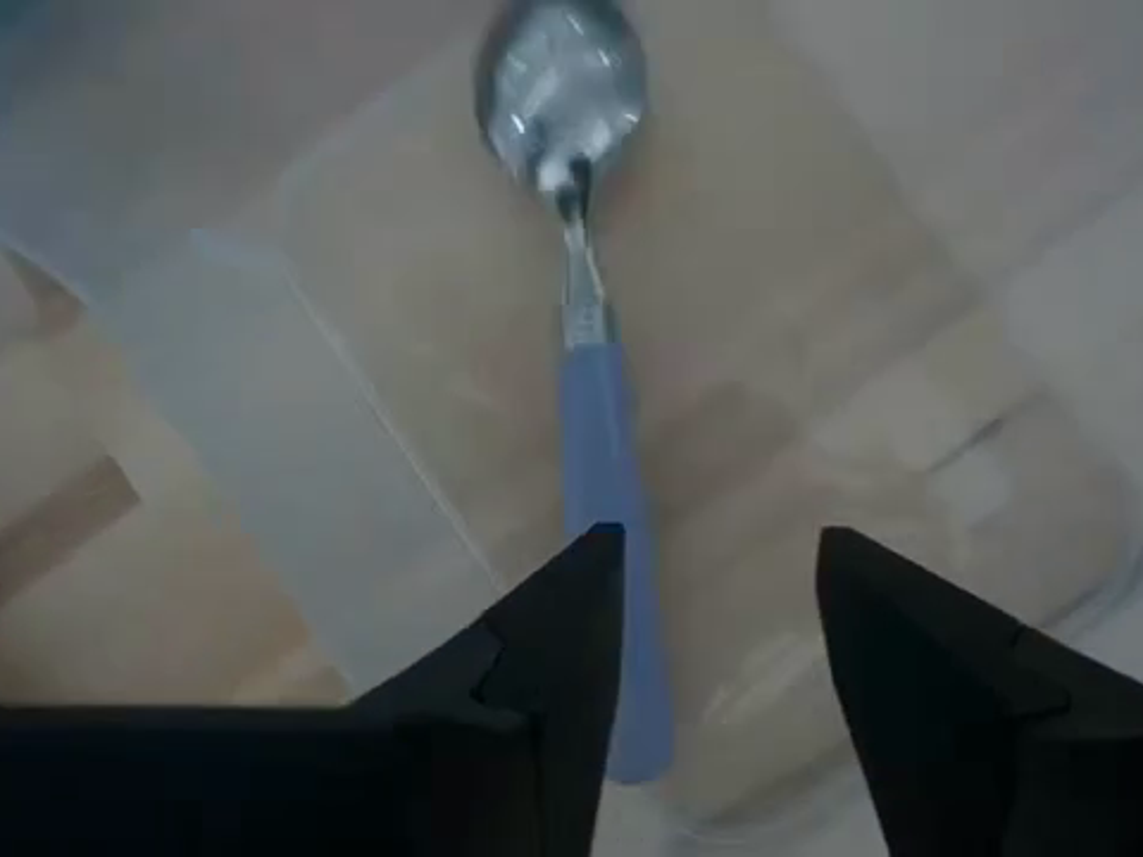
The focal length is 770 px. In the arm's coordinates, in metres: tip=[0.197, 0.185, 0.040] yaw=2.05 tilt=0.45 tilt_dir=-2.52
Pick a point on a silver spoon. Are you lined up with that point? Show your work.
Silver spoon: at (560, 98)
Spot straight below the gripper: (732, 552)
Error right in the image ≈ -0.033 m
Error up in the image ≈ 0.089 m
Image right, in the arm's axes = (cos(yaw), sin(yaw)) = (cos(2.05), sin(2.05)) = (-0.461, 0.887)
Image up, in the arm's axes = (-sin(yaw), cos(yaw)) = (-0.887, -0.461)
Move = error right · image right + error up · image up = -0.033 · (-0.461, 0.887) + 0.089 · (-0.887, -0.461) = (-0.064, -0.070) m
New position = tip + move = (0.197, 0.185) + (-0.064, -0.070) = (0.133, 0.115) m
Distance to move = √((-0.064)² + (-0.070)²) = 0.095 m
Lined up (within 0.02 m)? 0.095 ≥ 0.02, so no
